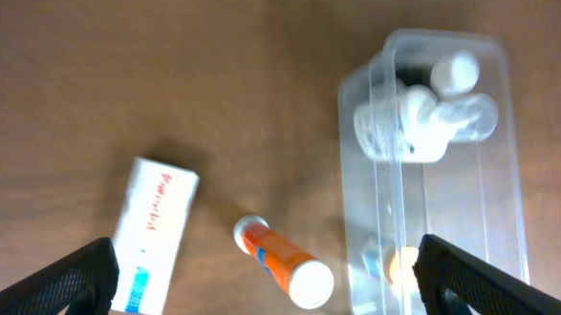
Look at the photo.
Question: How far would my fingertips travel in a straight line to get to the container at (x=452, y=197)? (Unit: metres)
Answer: about 0.367 m

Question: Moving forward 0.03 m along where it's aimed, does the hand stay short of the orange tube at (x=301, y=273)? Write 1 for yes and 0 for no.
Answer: 1

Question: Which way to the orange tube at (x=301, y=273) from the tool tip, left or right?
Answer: right

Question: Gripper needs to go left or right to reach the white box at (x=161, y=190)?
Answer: left

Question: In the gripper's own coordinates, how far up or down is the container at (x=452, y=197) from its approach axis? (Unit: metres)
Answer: down 0.155 m

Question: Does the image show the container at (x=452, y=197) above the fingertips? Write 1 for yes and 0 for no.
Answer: 1

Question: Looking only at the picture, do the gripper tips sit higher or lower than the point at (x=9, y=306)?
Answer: higher

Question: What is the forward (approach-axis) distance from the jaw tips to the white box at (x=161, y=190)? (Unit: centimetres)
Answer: about 14.5 cm

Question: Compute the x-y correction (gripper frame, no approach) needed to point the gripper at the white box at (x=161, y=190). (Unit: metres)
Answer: left 0.090 m; down 0.077 m

